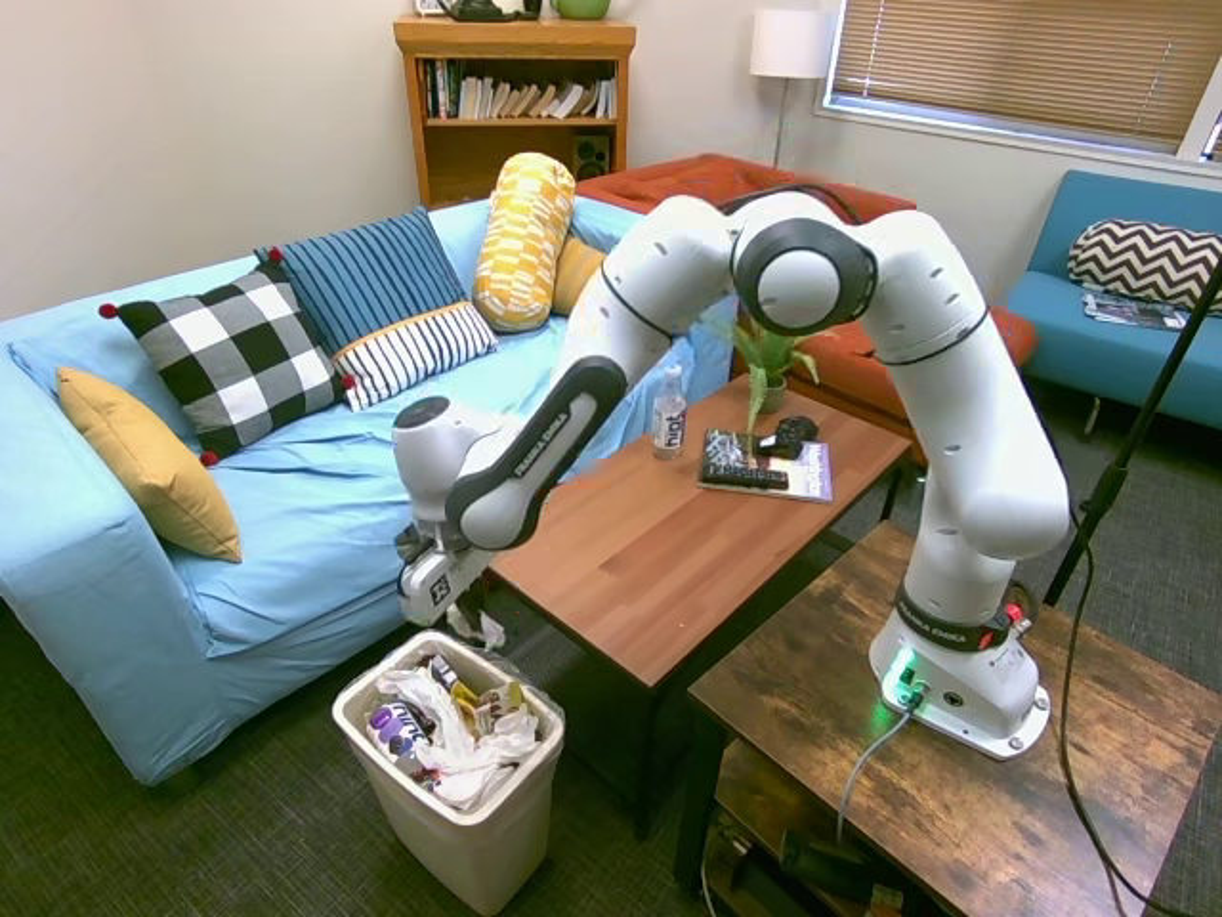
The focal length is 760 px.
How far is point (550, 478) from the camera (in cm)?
78.5
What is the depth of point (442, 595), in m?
0.94
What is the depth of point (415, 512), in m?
0.92
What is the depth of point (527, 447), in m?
0.77
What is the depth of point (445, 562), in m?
0.93
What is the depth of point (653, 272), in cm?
72.9
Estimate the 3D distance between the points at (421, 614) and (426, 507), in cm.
13.2
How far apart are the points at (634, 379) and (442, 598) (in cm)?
38.4
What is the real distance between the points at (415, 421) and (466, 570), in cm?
22.4
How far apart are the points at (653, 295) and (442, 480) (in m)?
0.33
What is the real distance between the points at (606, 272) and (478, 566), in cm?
43.4
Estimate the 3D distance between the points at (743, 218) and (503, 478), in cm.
34.7
